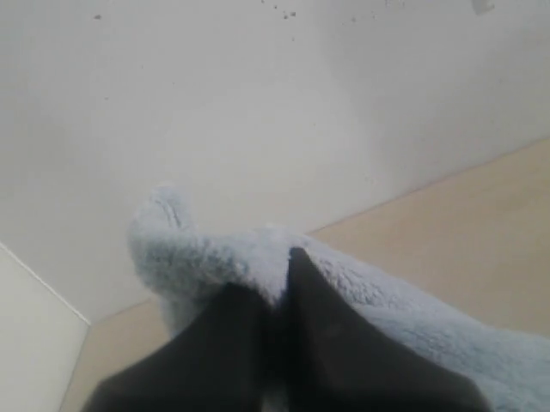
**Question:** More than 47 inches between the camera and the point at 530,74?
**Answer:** No.

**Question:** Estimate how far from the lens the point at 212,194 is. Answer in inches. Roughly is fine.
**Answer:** 24 inches.

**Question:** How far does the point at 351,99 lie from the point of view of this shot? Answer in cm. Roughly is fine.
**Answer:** 56 centimeters.

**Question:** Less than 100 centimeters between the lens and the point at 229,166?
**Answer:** Yes.

